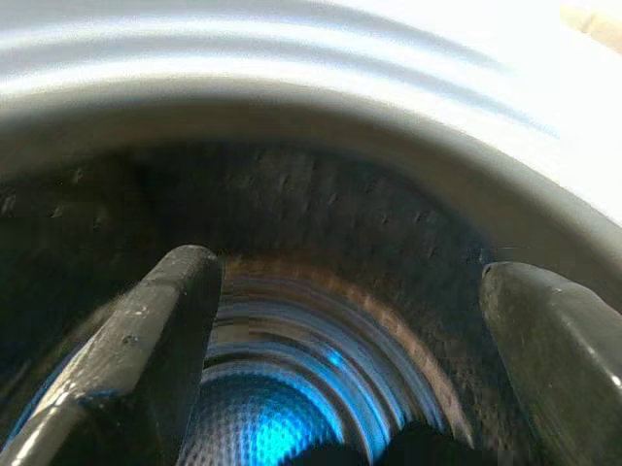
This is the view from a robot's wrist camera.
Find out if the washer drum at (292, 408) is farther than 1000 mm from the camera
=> no
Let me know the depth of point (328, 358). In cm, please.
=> about 59.0 cm
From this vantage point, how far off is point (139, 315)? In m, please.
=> about 0.064 m
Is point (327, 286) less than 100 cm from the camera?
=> yes
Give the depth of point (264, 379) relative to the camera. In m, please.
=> about 0.600 m
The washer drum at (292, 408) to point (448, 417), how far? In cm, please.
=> about 22.3 cm
